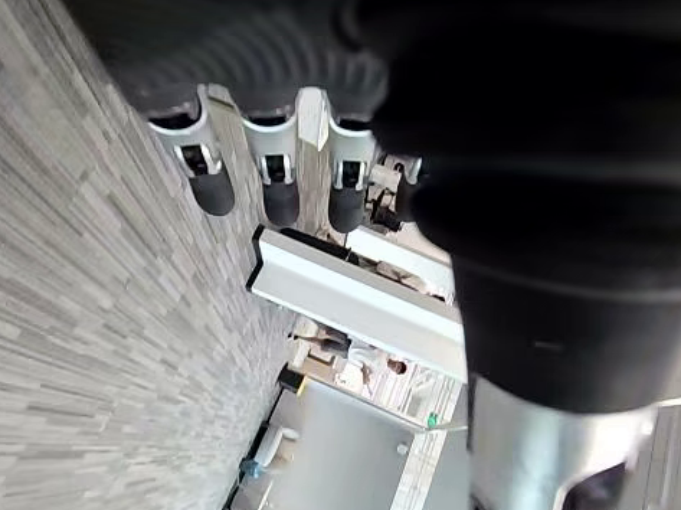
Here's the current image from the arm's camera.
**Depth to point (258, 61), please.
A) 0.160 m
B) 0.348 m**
A

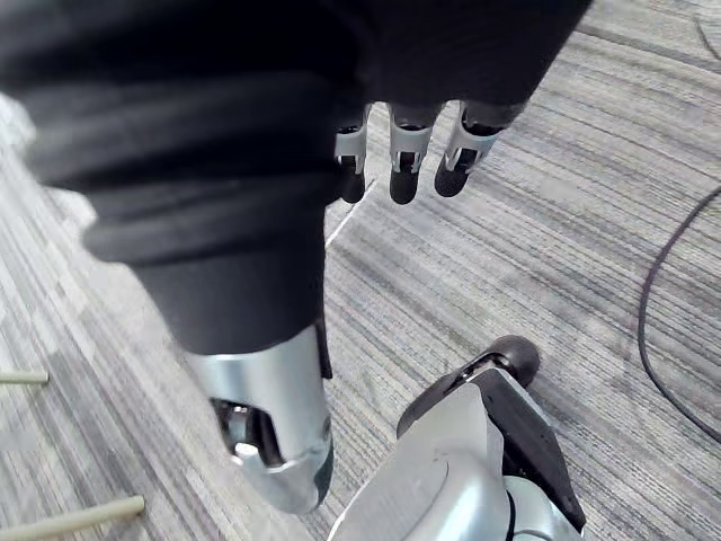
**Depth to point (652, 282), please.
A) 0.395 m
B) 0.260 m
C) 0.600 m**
A

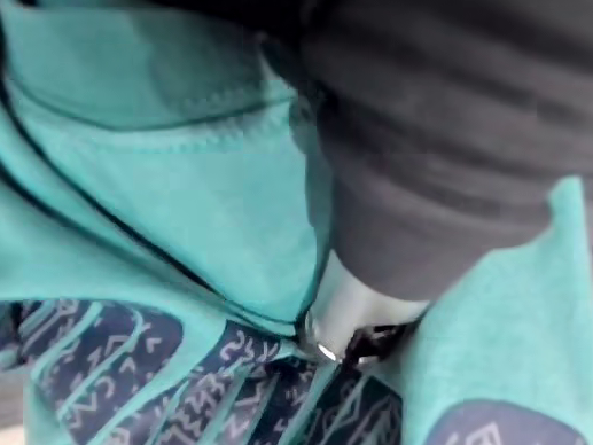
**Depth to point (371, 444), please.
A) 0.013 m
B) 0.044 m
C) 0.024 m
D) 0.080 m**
D

